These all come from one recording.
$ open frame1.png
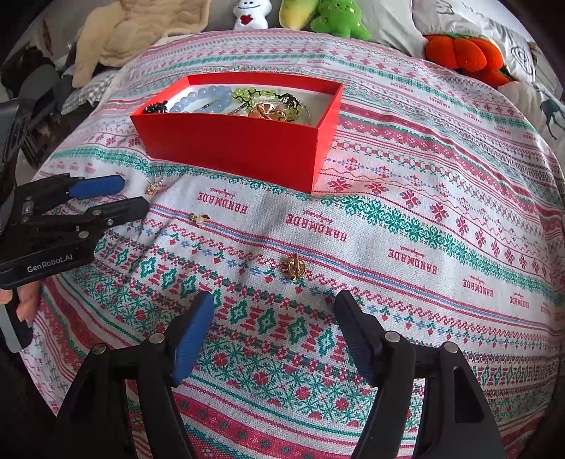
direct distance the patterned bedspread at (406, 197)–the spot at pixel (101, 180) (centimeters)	27.1
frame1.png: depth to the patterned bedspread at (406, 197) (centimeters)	14.1
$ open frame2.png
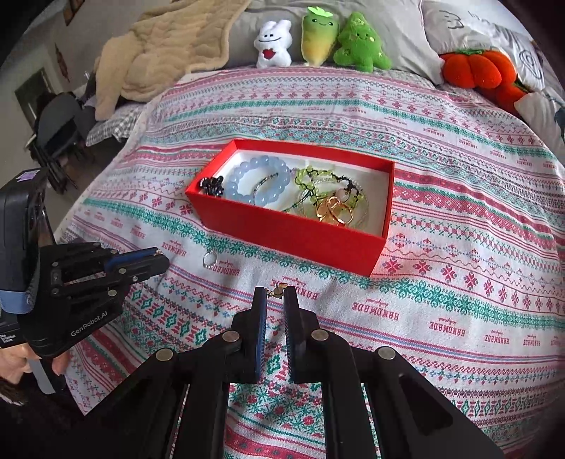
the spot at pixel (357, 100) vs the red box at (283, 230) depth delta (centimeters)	13.6
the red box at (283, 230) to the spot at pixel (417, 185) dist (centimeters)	18.1
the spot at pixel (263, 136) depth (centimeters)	29.9
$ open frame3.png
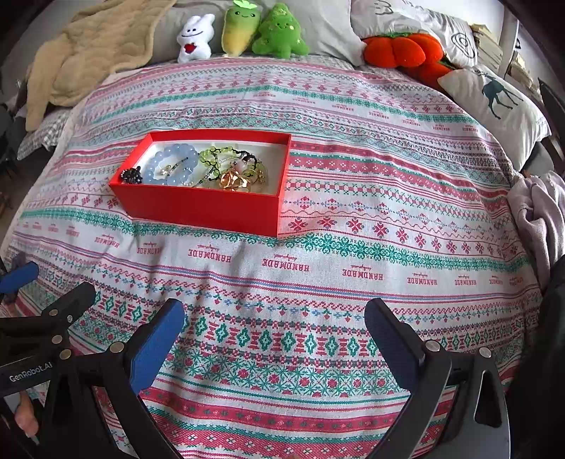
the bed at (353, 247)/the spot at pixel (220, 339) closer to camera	spot at pixel (220, 339)
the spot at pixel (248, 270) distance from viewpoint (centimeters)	18.8
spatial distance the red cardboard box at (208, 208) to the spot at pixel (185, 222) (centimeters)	4.2
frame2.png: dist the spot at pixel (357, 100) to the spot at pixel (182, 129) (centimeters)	34.3
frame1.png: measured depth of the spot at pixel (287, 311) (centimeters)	11.5
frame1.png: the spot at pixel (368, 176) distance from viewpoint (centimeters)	16.5
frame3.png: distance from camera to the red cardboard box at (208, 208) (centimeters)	18.3
